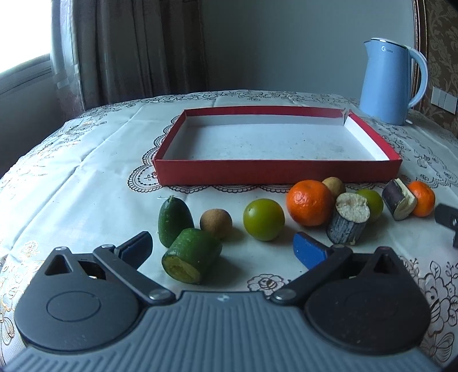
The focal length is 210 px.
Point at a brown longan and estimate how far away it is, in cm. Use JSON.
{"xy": [215, 224], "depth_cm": 16.7}
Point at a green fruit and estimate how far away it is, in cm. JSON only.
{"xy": [263, 219], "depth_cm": 15.8}
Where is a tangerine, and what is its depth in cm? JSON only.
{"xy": [311, 202], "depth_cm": 16.4}
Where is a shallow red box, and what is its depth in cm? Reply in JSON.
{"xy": [275, 171], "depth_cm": 21.7}
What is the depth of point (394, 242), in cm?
15.0
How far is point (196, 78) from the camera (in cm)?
124.5
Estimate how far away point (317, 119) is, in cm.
36.3
